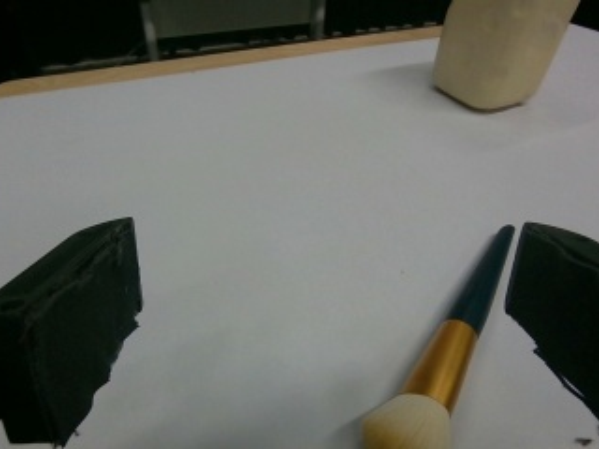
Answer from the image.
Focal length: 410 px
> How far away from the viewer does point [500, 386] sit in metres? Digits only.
0.184
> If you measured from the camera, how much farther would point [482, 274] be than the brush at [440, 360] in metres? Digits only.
0.047
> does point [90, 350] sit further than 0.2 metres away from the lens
No
